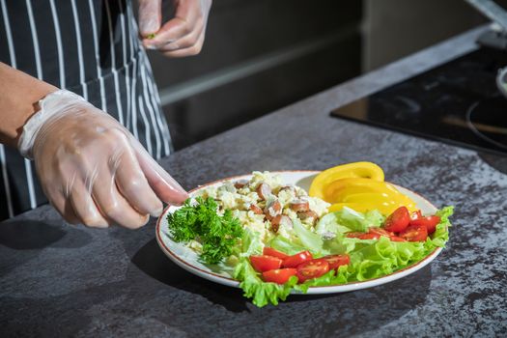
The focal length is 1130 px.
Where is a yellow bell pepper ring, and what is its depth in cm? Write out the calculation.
Location: (356, 187)
Edges: (323, 190), (404, 195)
Apparent size = √((404 - 323)² + (195 - 190)²) = 81 px
Real size ≈ 8.0 cm
Distance = focal length × real size / apparent size = 1130 × 8.0 / 81 = 111.6 cm
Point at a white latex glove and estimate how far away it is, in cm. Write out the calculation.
Location: (94, 165)
Edges: (32, 117), (159, 213)
Apparent size = √((159 - 32)² + (213 - 117)²) = 159 px
Real size ≈ 13.8 cm
Distance = focal length × real size / apparent size = 1130 × 13.8 / 159 = 98.1 cm
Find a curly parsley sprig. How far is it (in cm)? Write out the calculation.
Location: (206, 228)
Edges: (175, 211), (235, 243)
Apparent size = √((235 - 175)² + (243 - 211)²) = 68 px
Real size ≈ 6.1 cm
Distance = focal length × real size / apparent size = 1130 × 6.1 / 68 = 101.4 cm
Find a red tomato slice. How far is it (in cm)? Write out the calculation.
Location: (279, 275)
Edges: (264, 277), (296, 271)
Apparent size = √((296 - 264)² + (277 - 271)²) = 33 px
Real size ≈ 2.8 cm
Distance = focal length × real size / apparent size = 1130 × 2.8 / 33 = 95.9 cm
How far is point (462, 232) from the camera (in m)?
1.108
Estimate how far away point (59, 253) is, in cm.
109.9
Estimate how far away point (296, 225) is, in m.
1.027
